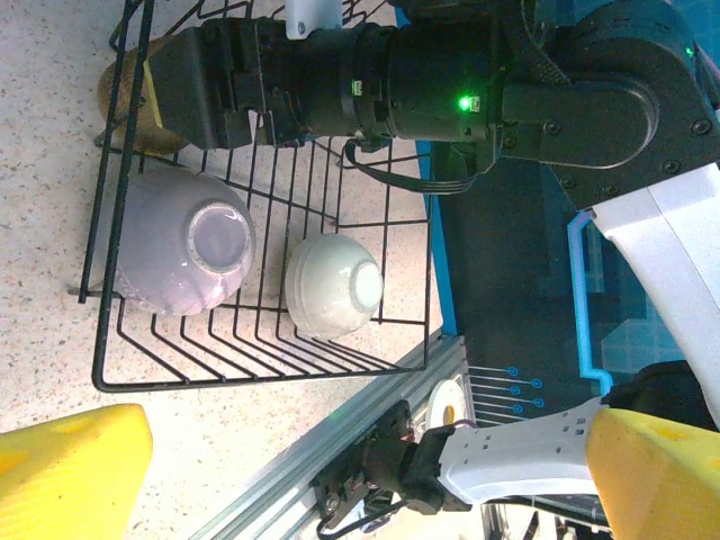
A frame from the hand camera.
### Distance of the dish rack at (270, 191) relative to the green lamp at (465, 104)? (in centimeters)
29.2 cm

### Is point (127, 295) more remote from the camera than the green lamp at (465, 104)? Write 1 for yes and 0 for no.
1

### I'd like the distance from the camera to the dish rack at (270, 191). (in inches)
17.8 in

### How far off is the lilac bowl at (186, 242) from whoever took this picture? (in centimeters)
28.7 cm

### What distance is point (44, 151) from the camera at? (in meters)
0.300 m

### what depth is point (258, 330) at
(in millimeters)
435 mm

